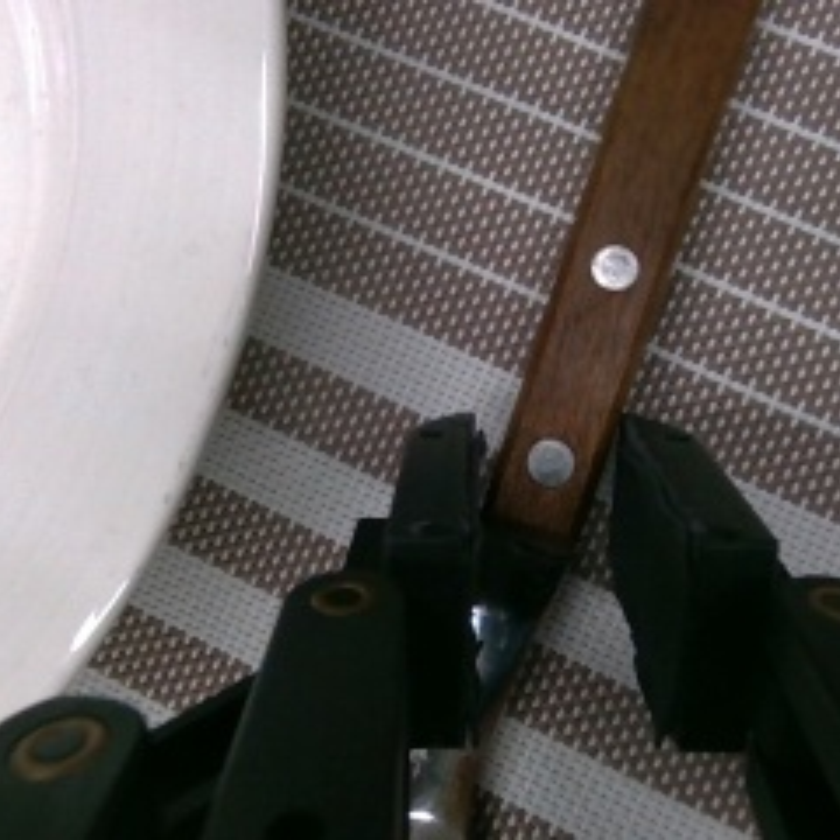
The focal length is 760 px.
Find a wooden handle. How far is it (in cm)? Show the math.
Location: (691, 36)
Edges: (569, 246), (669, 278)
Apparent size = √((669 − 569)² + (278 − 246)²) = 105 px
Actual size ≈ 1.3 cm
Depth = focal length × actual size ÷ apparent size = 760 × 1.3 ÷ 105 = 9.4 cm
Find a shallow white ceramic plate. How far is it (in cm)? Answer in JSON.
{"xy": [5, 155], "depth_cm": 11.8}
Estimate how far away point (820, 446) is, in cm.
11.2
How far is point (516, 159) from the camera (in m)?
0.119
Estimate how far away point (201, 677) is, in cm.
12.0
